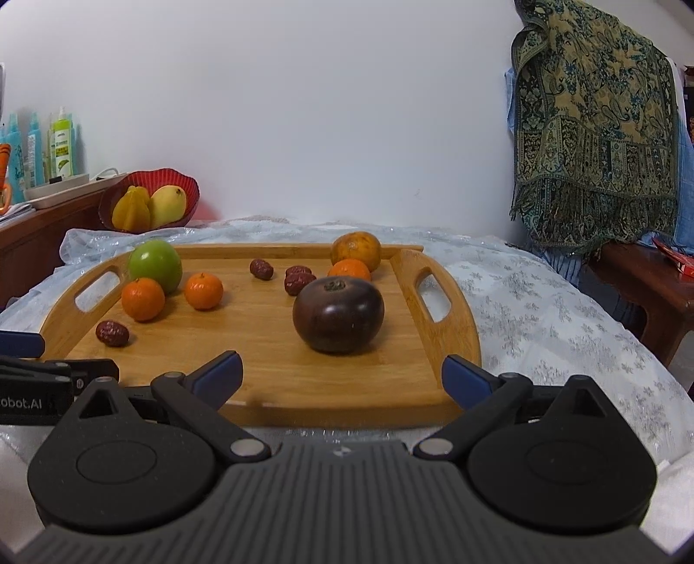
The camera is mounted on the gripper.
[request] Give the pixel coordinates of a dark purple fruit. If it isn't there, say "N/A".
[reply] x=338, y=313
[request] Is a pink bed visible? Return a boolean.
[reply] False
